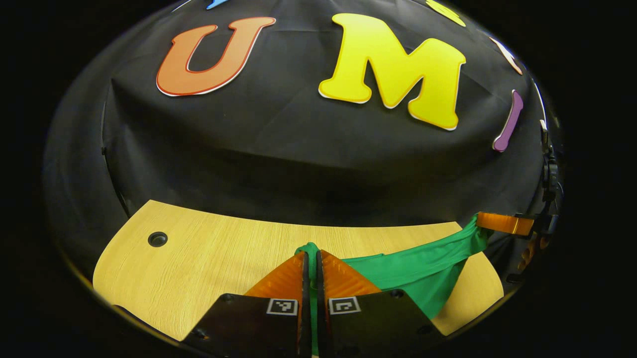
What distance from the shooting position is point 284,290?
3.12 inches

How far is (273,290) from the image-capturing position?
79 millimetres

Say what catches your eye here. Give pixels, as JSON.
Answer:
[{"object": "pale wood-grain table", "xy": [199, 258]}, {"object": "green shirt", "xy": [423, 270]}]
